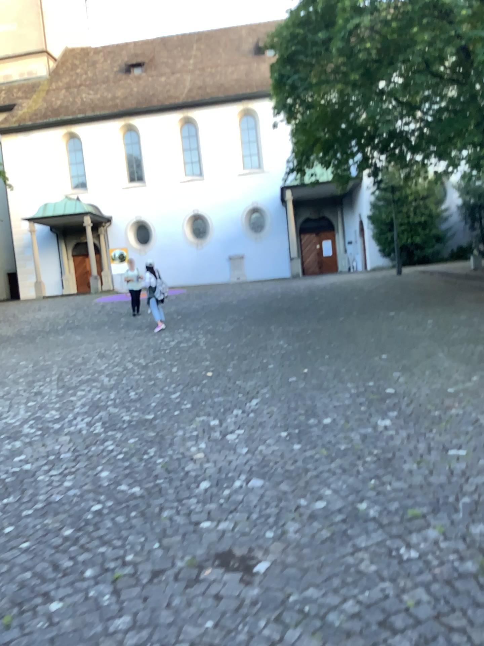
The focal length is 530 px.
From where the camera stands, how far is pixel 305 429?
4.48 metres

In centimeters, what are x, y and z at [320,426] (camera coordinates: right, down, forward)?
(67, 93, 450)

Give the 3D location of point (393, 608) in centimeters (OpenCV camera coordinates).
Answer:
(61, 117, 214)

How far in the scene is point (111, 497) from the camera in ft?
11.7

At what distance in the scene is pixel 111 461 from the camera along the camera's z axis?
4199 millimetres

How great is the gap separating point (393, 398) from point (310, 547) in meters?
2.57

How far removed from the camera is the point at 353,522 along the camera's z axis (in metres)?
2.90

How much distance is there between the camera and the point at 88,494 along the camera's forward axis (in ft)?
11.9

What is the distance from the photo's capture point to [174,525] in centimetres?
309

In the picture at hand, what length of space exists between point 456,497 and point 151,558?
174cm

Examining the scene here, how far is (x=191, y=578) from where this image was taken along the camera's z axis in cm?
253

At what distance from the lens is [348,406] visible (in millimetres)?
4941

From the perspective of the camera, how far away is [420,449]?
378cm

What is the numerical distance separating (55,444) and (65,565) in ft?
6.83

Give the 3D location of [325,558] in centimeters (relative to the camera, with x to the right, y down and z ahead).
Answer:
(41, 117, 259)
